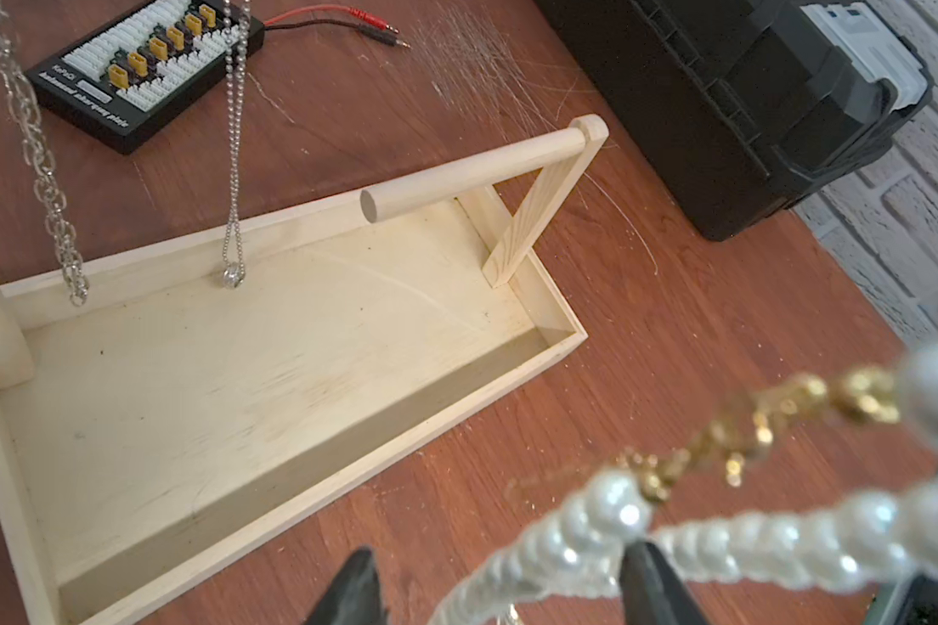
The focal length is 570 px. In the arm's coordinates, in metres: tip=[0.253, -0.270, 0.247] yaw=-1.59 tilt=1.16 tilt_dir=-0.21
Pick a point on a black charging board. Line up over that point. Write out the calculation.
Black charging board: pixel (82, 98)
Where the gripper would land: (509, 563)
Error right in the image: about -0.187 m
Error up in the image: about 0.256 m
Image right, in the arm's axes = (cos(yaw), sin(yaw)) = (cos(-1.59), sin(-1.59)) = (-0.019, -1.000)
Image up, in the arm's axes = (-sin(yaw), cos(yaw)) = (1.000, -0.019)
Move = error right * image right + error up * image up = -0.187 * (-0.019, -1.000) + 0.256 * (1.000, -0.019) = (0.260, 0.182) m
Goal = tip + move = (0.253, -0.270) + (0.260, 0.182) = (0.513, -0.088) m
Length of the move = sqrt(0.260^2 + 0.182^2) = 0.317 m
Lined up before the move (within 0.02 m)? 0.317 >= 0.02, so no
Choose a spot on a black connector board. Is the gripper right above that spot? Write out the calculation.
Black connector board: pixel (133, 72)
Where the gripper would land: (509, 563)
Error right in the image: about -0.173 m
Error up in the image: about 0.292 m
Image right, in the arm's axes = (cos(yaw), sin(yaw)) = (cos(-1.59), sin(-1.59)) = (-0.019, -1.000)
Image up, in the arm's axes = (-sin(yaw), cos(yaw)) = (1.000, -0.019)
Move = error right * image right + error up * image up = -0.173 * (-0.019, -1.000) + 0.292 * (1.000, -0.019) = (0.295, 0.167) m
Goal = tip + move = (0.253, -0.270) + (0.295, 0.167) = (0.548, -0.103) m
Length of the move = sqrt(0.295^2 + 0.167^2) = 0.339 m
Lined up (within 0.02 m)? 0.339 >= 0.02, so no
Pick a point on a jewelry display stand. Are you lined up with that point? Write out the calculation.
Jewelry display stand: pixel (161, 447)
Where the gripper would land: (509, 563)
Error right in the image: about -0.087 m
Error up in the image: about 0.078 m
Image right, in the arm's axes = (cos(yaw), sin(yaw)) = (cos(-1.59), sin(-1.59)) = (-0.019, -1.000)
Image up, in the arm's axes = (-sin(yaw), cos(yaw)) = (1.000, -0.019)
Move = error right * image right + error up * image up = -0.087 * (-0.019, -1.000) + 0.078 * (1.000, -0.019) = (0.080, 0.086) m
Goal = tip + move = (0.253, -0.270) + (0.080, 0.086) = (0.333, -0.184) m
Length of the move = sqrt(0.080^2 + 0.086^2) = 0.117 m
Lined up (within 0.02 m)? 0.117 >= 0.02, so no
